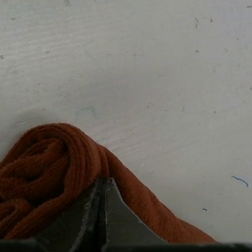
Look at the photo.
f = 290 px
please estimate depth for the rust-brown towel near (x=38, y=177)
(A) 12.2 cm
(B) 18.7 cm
(A)
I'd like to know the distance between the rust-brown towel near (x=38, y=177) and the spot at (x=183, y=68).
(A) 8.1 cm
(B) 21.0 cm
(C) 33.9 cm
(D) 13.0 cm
(D)
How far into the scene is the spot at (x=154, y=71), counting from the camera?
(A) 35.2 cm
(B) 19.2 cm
(B)
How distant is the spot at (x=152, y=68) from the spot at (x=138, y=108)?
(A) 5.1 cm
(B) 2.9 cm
(B)
